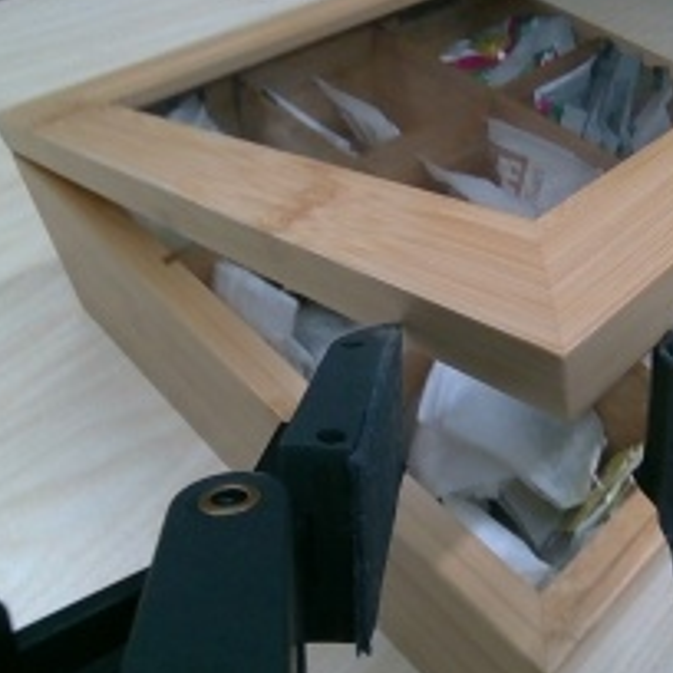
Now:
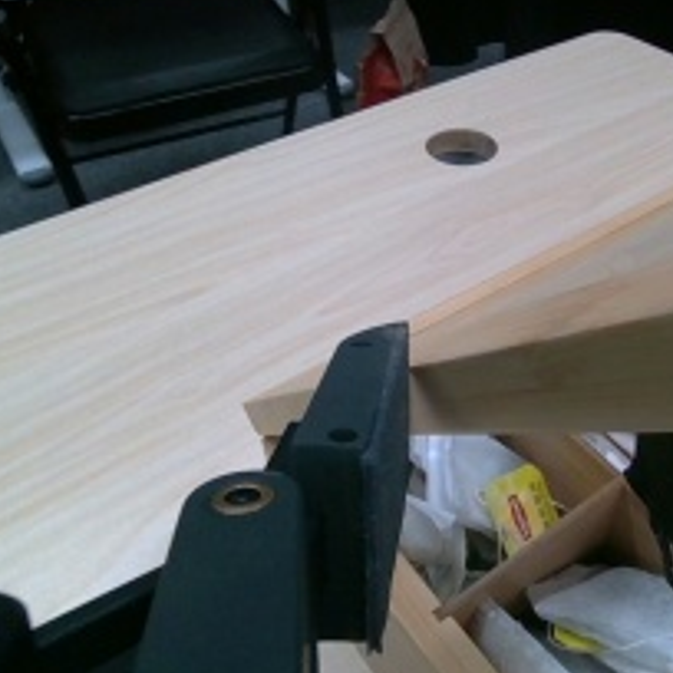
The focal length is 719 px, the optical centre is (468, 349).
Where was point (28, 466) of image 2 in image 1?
out of view
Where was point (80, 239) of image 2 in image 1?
out of view
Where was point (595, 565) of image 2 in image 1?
hidden
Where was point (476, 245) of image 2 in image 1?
hidden
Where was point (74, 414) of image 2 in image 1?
out of view
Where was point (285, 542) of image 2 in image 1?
on the gripper
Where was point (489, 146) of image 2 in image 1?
out of view
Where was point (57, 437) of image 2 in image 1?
out of view
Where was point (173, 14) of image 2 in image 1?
out of view
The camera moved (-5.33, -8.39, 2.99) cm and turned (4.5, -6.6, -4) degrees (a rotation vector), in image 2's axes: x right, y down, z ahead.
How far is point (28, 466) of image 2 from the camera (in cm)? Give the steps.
In image 1: out of view, so can't triangulate
Estimated depth ≈ 30.2 cm
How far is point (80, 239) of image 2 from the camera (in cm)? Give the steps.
In image 1: out of view, so can't triangulate
Estimated depth ≈ 41.2 cm
